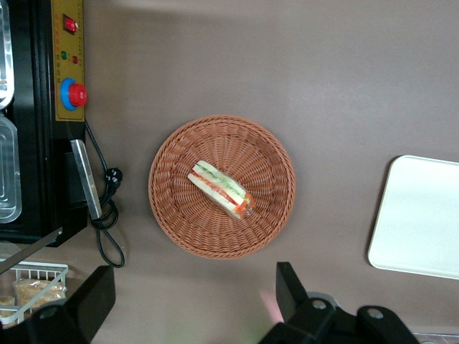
Q1. Gripper pointing at the sandwich with under 20 mm of offset from its axis?
A1. No.

Q2. How far forward of the tool tip is the sandwich, along the tool axis in millimetres?
A2. 372 mm.

Q3. Is the gripper going to be short of the basket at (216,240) even after moving 300 mm in the direction it points?
A3. Yes.

